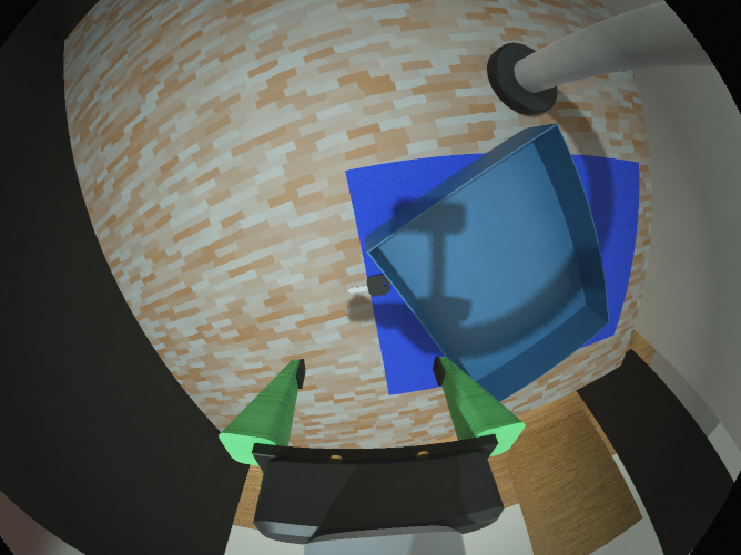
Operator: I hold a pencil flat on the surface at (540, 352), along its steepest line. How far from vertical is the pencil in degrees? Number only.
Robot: 0
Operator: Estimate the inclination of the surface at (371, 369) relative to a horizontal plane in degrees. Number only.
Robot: 0
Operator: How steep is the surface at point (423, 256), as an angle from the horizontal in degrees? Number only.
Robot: 0
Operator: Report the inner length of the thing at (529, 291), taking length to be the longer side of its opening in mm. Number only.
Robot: 288
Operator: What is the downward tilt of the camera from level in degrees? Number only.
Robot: 67
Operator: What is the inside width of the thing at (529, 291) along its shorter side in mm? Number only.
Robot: 233
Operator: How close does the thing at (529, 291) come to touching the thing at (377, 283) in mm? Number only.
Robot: 8
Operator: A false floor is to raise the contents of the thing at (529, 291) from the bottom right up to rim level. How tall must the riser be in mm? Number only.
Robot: 59
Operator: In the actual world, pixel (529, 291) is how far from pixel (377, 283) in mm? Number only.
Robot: 213
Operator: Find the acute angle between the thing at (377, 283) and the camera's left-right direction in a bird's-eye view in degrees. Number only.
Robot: 10
